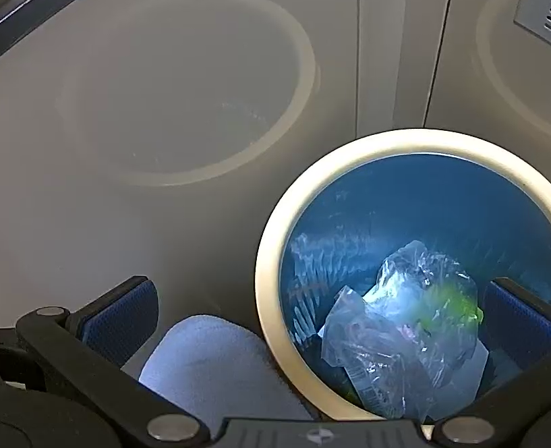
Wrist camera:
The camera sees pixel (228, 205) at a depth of 434 millimeters.
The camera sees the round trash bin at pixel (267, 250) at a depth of 418 millimeters.
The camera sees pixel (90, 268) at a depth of 343 millimeters.
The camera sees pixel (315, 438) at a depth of 63 millimeters.
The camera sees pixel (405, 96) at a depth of 540 millimeters.
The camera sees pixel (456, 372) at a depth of 564 millimeters.
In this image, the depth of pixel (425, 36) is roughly 443 millimeters.
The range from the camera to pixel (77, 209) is 296 millimeters.
